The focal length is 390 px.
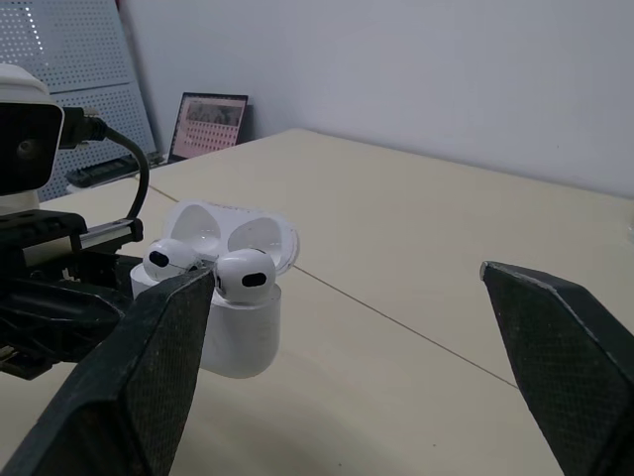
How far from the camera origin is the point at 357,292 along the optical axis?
14.09 inches

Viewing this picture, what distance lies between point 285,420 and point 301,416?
10mm

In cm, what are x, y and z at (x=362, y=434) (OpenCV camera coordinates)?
(2.8, 11.7, 23.4)

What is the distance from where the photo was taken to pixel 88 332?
123 millimetres

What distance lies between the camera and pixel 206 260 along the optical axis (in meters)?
0.128

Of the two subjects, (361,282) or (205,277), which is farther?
(361,282)

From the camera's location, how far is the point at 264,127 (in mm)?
960

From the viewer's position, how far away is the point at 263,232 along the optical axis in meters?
0.136

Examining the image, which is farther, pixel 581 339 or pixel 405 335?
pixel 405 335

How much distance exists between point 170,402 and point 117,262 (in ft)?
0.384

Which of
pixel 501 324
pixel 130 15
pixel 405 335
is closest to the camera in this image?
pixel 501 324

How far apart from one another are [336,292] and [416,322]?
0.078 meters

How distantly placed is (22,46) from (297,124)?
0.729 m

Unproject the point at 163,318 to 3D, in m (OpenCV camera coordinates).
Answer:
(-0.028, 0.014, 0.070)

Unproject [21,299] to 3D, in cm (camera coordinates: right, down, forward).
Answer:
(-10.2, 2.0, 13.3)

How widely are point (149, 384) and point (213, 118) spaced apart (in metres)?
0.979

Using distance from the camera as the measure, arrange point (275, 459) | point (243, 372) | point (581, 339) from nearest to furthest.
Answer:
point (581, 339), point (243, 372), point (275, 459)

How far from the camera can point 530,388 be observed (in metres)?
0.080

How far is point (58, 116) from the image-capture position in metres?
0.159

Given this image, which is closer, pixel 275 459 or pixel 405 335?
pixel 275 459

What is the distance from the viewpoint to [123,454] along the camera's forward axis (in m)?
0.060

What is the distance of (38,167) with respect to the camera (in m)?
0.159
